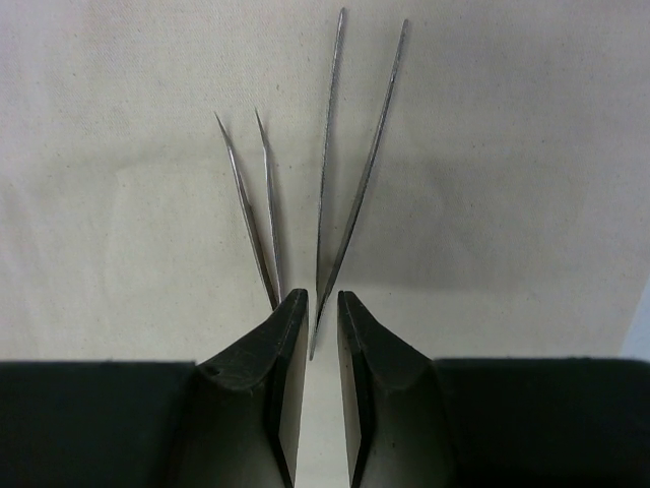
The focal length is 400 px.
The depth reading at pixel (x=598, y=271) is one hundred sixty-three millimetres.
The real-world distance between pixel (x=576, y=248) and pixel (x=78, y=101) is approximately one hundred ninety-nine millimetres.
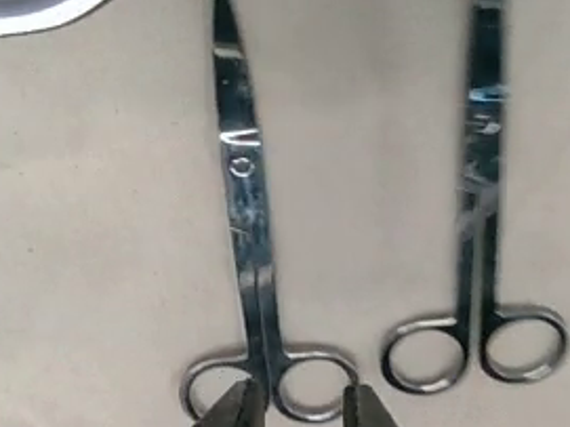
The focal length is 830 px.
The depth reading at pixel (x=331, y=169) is two hundred five millimetres.
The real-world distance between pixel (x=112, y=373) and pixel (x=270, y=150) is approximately eighty-five millimetres.
